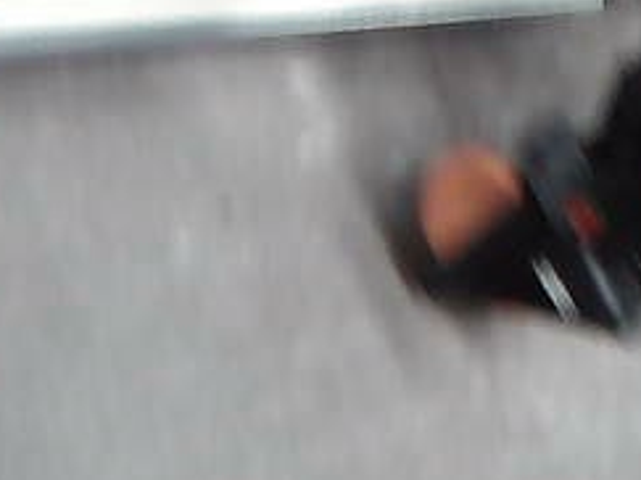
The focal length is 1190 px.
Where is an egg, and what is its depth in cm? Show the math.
Position in the image: (473, 204)
Edges: (419, 233), (506, 156)
Apparent span = sqrt((506 - 419)^2 + (233 - 156)^2) = 116 px
True span: about 3.9 cm
Depth = focal length * true span / apparent span = 1190 * 3.9 / 116 = 40.0 cm
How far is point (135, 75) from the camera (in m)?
0.390
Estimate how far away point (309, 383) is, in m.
0.367
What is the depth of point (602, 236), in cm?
35.2
